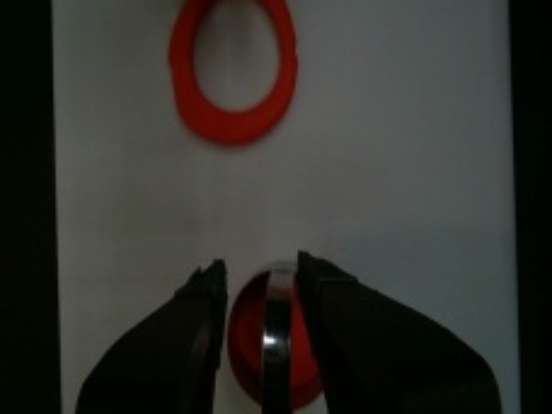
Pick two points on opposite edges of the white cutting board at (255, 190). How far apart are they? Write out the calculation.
Real size ~ 27.1 cm
Opposite edges: (59, 195), (512, 184)
Apparent size = sqrt((512 - 59)**2 + (195 - 184)**2) = 453 px
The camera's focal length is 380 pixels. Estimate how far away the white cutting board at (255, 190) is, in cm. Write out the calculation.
Depth = focal length * real size / apparent size = 380 * 27.1 / 453 = 22.7 cm
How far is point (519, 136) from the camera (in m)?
0.208
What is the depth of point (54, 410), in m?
0.247
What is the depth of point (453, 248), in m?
0.213
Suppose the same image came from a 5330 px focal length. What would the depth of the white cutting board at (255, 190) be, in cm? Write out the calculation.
Depth = focal length * real size / apparent size = 5330 * 27.1 / 453 = 318.9 cm
